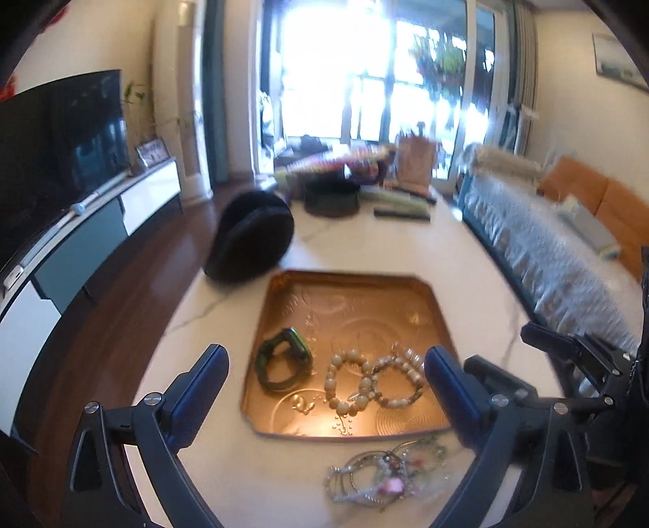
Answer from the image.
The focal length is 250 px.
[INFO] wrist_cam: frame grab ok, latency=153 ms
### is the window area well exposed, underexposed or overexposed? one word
Overexposed

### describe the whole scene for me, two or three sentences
A living room seen over a pale marble-look table, with two dark gripper assemblies with blue pads reaching in from the bottom corners. A shiny tray on the table holds beaded bracelets and a dark wristband, with more jewellery lying in front of it and a dark cap behind. There's a TV on a low cabinet to the left, a sofa to the right and bright windows at the back.

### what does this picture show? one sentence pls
Robot-style grippers at a living room table where a metallic tray holds some bracelets and a dark wristband.

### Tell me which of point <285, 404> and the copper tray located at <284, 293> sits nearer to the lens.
point <285, 404>

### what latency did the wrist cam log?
The logged latency was 153 ms.

